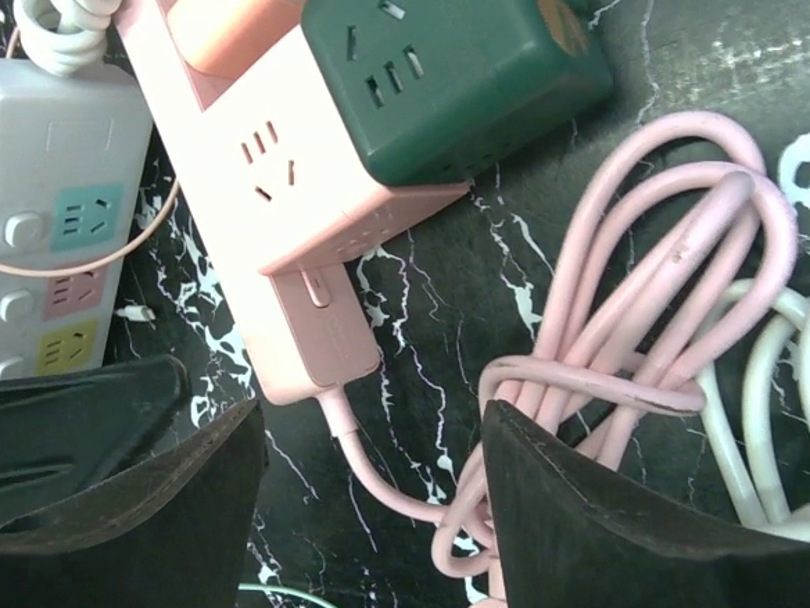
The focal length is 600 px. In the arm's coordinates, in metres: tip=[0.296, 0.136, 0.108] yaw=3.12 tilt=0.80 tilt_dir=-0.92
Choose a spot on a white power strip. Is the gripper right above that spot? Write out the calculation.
White power strip: pixel (33, 229)
Going straight down, the gripper lands at: (508, 326)
Offset right in the image ≈ -0.187 m
Offset up in the image ≈ 0.033 m
Image right, in the arm's axes = (cos(yaw), sin(yaw)) = (cos(3.12), sin(3.12)) = (-1.000, 0.022)
Image up, in the arm's axes = (-sin(yaw), cos(yaw)) = (-0.022, -1.000)
Move = offset right * image right + offset up * image up = -0.187 * (-1.000, 0.022) + 0.033 * (-0.022, -1.000) = (0.186, -0.037) m
Target = tip + move = (0.296, 0.136) + (0.186, -0.037) = (0.482, 0.099) m
Length of the move = sqrt(0.186^2 + (-0.037)^2) = 0.190 m
Lined up (within 0.02 m)? 0.190 >= 0.02, so no
